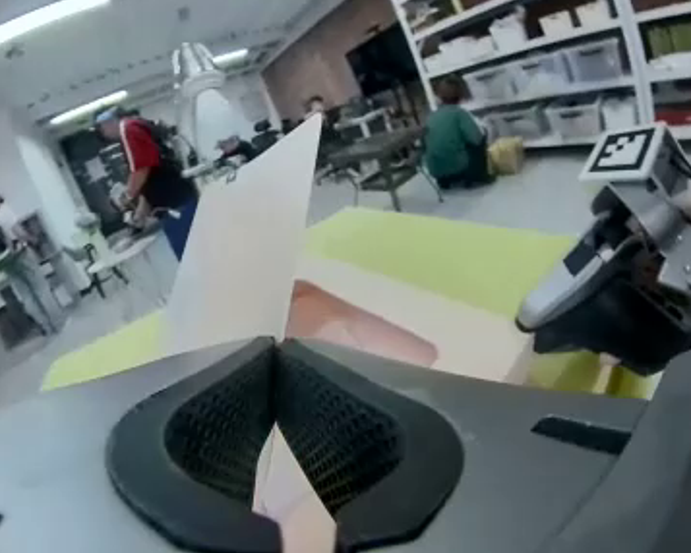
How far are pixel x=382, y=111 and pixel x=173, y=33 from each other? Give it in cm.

It comes to 333 centimetres.

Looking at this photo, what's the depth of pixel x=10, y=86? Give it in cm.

It's roughly 152 centimetres from the lens.

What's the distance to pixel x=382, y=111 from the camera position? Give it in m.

Looks like 3.92 metres.

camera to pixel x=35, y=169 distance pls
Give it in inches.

Pixel x=35, y=169 sits about 95 inches away.

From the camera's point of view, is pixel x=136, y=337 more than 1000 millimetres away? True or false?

false

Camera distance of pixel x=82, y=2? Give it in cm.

90 centimetres from the camera.

